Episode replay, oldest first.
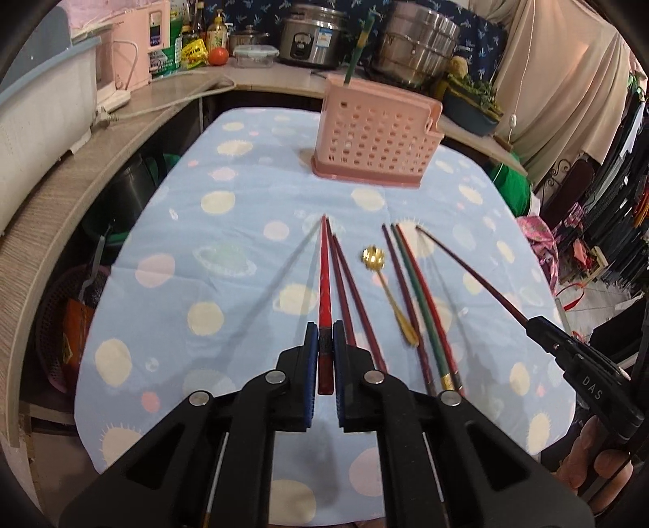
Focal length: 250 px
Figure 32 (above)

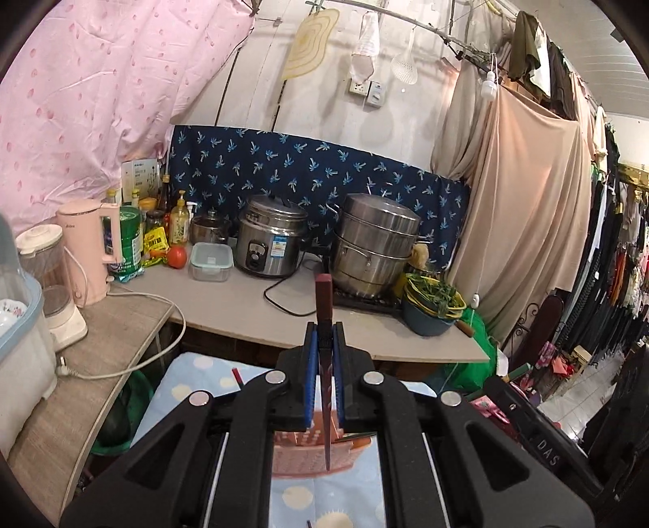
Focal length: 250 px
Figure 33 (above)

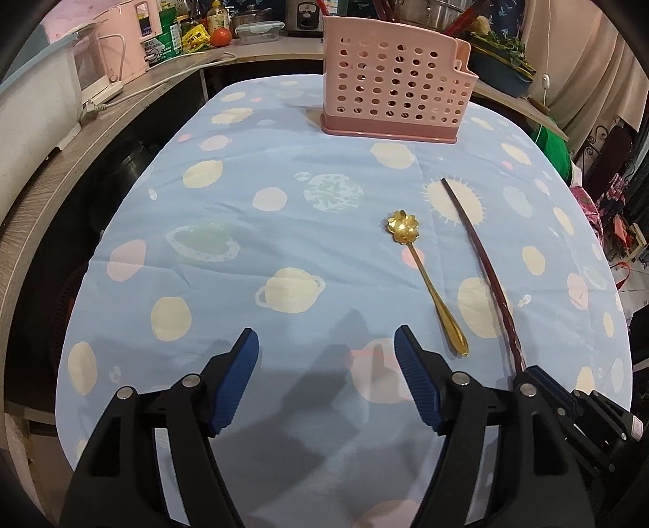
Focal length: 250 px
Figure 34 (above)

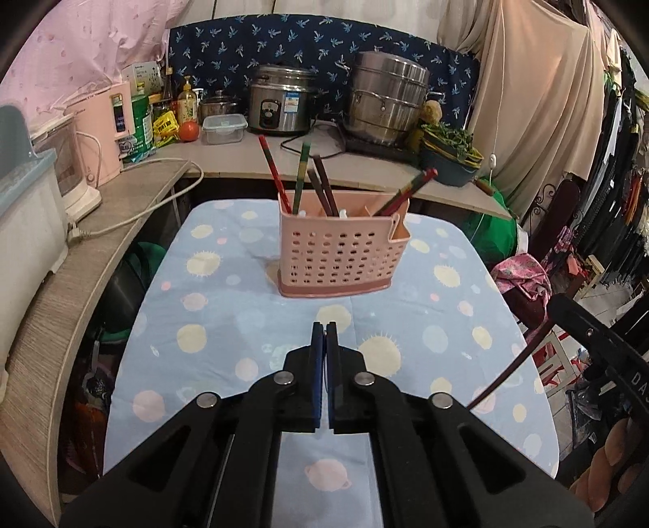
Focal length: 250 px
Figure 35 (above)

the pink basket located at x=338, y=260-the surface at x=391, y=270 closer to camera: the pink basket located at x=338, y=260
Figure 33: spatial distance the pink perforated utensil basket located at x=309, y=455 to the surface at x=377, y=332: 52.3 cm
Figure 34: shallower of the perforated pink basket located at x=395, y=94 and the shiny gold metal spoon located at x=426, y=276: the shiny gold metal spoon
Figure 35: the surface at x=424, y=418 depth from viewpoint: 6.3 cm
